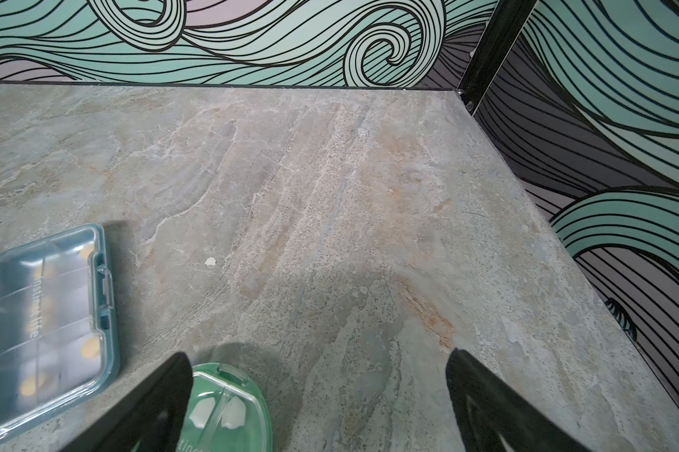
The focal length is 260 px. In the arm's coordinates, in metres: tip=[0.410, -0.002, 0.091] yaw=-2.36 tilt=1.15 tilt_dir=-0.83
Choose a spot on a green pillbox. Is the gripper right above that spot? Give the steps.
Green pillbox: pixel (229, 410)
Going straight down, the gripper lands at: (301, 398)
Offset right in the image ≈ -0.040 m
Offset up in the image ≈ -0.008 m
Image right, in the arm's axes = (cos(yaw), sin(yaw)) = (cos(-2.36), sin(-2.36)) = (-0.710, -0.704)
Image up, in the arm's axes = (-sin(yaw), cos(yaw)) = (0.704, -0.710)
Move = offset right · image right + offset up · image up = -0.040 · (-0.710, -0.704) + (-0.008) · (0.704, -0.710) = (0.023, 0.034) m
Goal = tip + move = (0.410, -0.002) + (0.023, 0.034) = (0.433, 0.032) m
Length of the move = √(0.023² + 0.034²) = 0.041 m
Lined up (within 0.02 m)? 0.041 ≥ 0.02, so no
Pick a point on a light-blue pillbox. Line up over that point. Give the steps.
Light-blue pillbox: pixel (42, 328)
Going straight down, the gripper lands at: (301, 398)
Offset right in the image ≈ -0.171 m
Offset up in the image ≈ 0.032 m
Image right, in the arm's axes = (cos(yaw), sin(yaw)) = (cos(-2.36), sin(-2.36)) = (-0.710, -0.704)
Image up, in the arm's axes = (-sin(yaw), cos(yaw)) = (0.704, -0.710)
Move = offset right · image right + offset up · image up = -0.171 · (-0.710, -0.704) + 0.032 · (0.704, -0.710) = (0.144, 0.098) m
Goal = tip + move = (0.410, -0.002) + (0.144, 0.098) = (0.554, 0.096) m
Length of the move = √(0.144² + 0.098²) = 0.174 m
Lined up before moving (within 0.02 m)? 0.174 ≥ 0.02, so no
